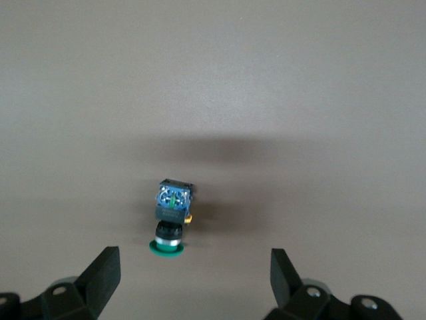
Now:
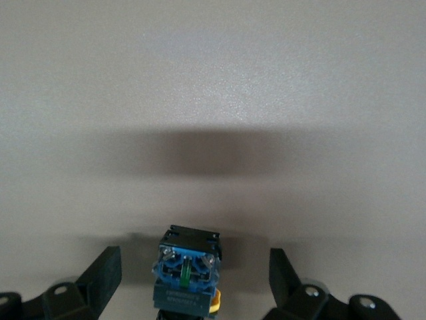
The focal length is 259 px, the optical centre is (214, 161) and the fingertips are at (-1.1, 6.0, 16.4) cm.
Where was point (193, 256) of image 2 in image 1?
[176, 191]
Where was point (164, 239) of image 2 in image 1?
[162, 182]
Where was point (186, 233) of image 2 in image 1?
[173, 182]
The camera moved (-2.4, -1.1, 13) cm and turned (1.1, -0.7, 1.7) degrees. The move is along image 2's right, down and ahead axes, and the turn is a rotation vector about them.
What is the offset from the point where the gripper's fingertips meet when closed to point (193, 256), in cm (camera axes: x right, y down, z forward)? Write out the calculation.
Match in image 1: (176, 191)
Lens distortion: small
With the camera's turn undone = (176, 191) rotated by (-1.1, 0.7, -1.7) degrees = (180, 197)
Shift in y = 197 - 256 = -59 px
Pixels from centre = 197 - 161 = 36 px
Depth = (focal length · move down - pixels from centre · move ahead) / shift = (259 · (-1.1) - 36 · 13) / (-59) = (-284.9 - 468) / (-59) = -752.9 / (-59) = 12.8 cm
Right of the camera = (x - centre x) · depth / focal length = (193 - 214) · 12.8 / 259 = -1.0 cm
Down from the camera = (y - centre y) · depth / focal length = (256 - 161) · 12.8 / 259 = 4.7 cm
Offset = (right, down, depth) - fingertips = (-1.0, 4.7, 12.8) - (-1.1, 6.0, 16.4) = (0.1, -1.3, -3.6) cm
Between the fingers? maybe
